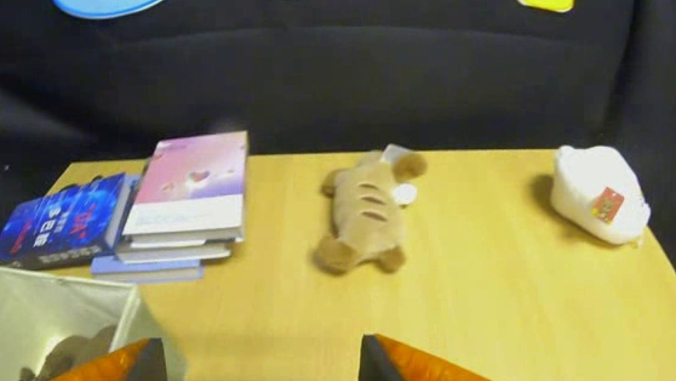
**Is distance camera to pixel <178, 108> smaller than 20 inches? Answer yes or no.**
No.

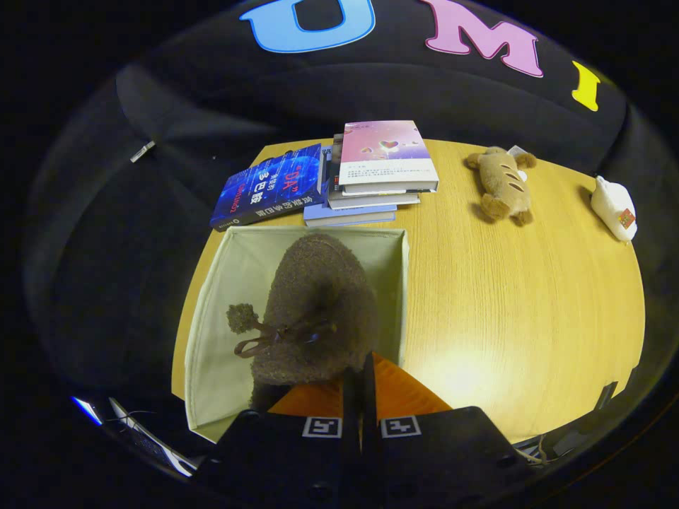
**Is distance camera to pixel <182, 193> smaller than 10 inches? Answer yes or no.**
No.

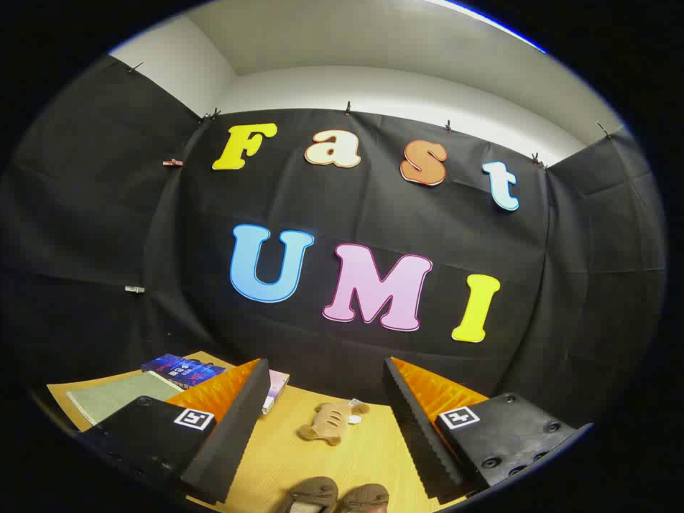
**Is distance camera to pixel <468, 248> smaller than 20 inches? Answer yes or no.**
No.

